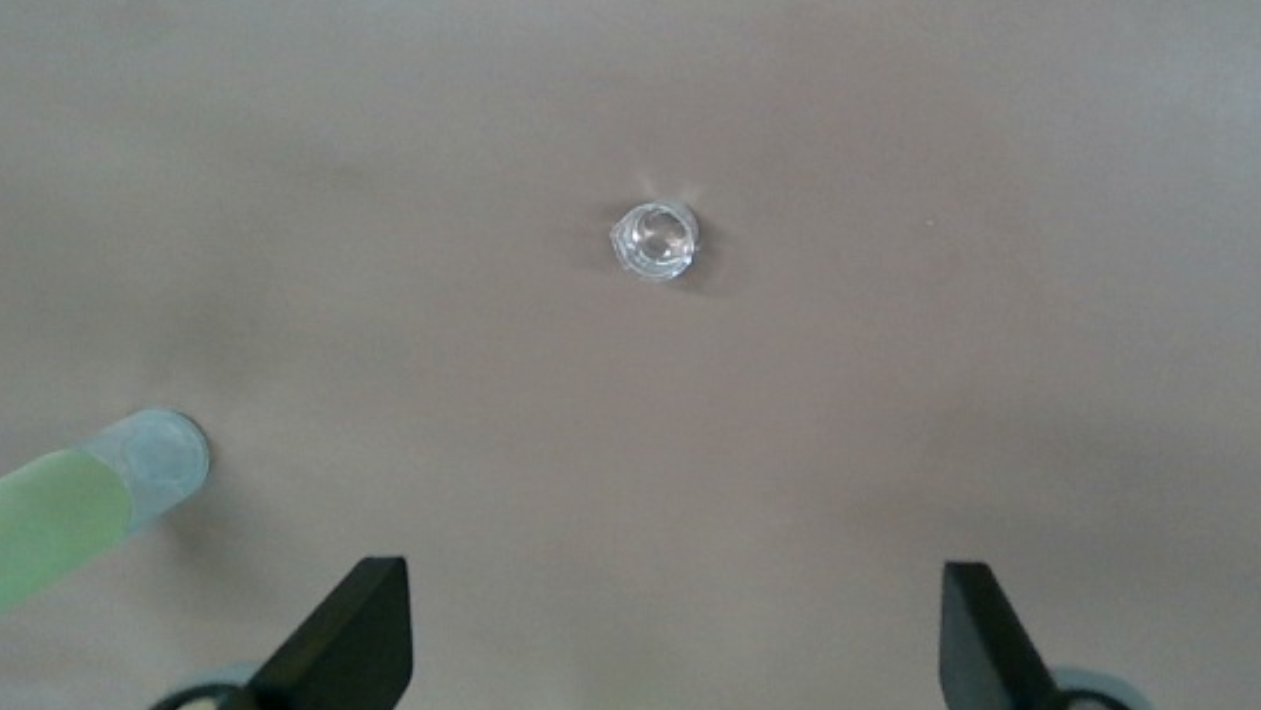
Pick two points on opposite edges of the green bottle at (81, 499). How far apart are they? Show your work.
True size ≈ 7.0 cm
Opposite edges: (53, 452), (110, 546)
Size in pixels = √((110 - 53)² + (546 - 452)²) = 110 px
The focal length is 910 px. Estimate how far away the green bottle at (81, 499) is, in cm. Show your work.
Depth = focal length · true size / size in pixels = 910 · 7.0 / 110 = 57.9 cm
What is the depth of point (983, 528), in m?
0.644
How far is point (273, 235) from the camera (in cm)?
63.4
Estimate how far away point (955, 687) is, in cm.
13.9
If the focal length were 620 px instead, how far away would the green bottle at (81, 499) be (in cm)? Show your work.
Depth = focal length · true size / size in pixels = 620 · 7.0 / 110 = 39.5 cm
